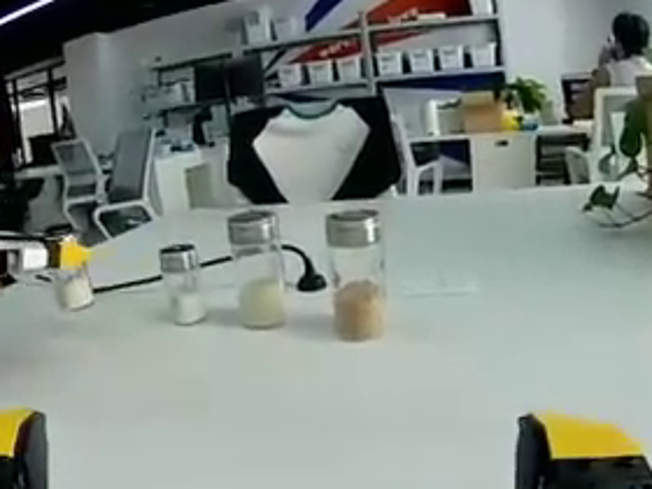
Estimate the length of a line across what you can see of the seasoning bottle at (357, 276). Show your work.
Real size ≈ 12.5 cm
Edge pixels: (352, 210), (363, 338)
Apparent size = sqrt((363 - 352)^2 + (338 - 210)^2) = 128 px
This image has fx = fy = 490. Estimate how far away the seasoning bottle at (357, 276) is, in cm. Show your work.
Distance = focal length * real size / apparent size = 490 * 12.5 / 128 = 47.9 cm
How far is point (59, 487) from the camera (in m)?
0.271
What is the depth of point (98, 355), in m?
0.482
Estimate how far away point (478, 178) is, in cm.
265.8
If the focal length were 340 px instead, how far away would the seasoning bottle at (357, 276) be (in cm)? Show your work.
Distance = focal length * real size / apparent size = 340 * 12.5 / 128 = 33.2 cm
